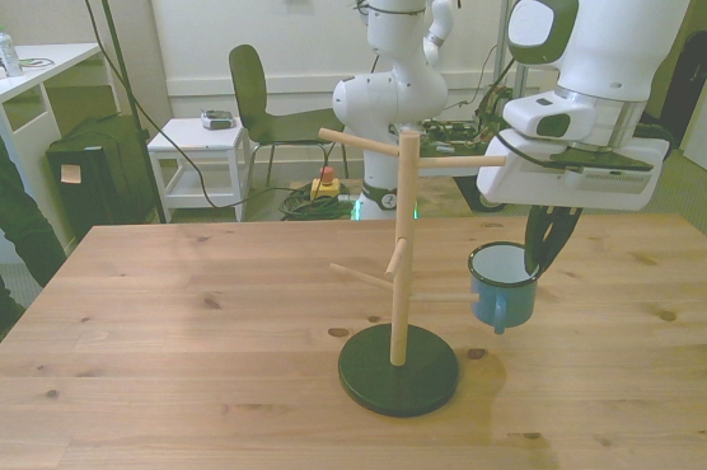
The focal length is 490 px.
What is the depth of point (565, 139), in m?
0.508
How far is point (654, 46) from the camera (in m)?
0.447
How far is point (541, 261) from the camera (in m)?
0.608
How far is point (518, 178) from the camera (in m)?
0.535
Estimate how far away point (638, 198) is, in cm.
55.6
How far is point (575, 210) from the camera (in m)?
0.568
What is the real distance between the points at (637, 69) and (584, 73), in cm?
4.4
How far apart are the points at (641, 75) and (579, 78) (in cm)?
5.2
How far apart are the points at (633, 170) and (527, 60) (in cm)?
17.0
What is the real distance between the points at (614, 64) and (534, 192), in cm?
14.3
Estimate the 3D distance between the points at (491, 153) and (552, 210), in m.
0.105
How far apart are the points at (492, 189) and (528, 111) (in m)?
0.088
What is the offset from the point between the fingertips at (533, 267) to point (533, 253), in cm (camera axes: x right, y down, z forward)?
-1.1, -1.7, -2.4
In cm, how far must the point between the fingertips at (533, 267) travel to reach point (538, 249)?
3.5
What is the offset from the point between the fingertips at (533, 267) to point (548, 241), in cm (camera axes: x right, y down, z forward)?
0.7, -3.1, -2.5
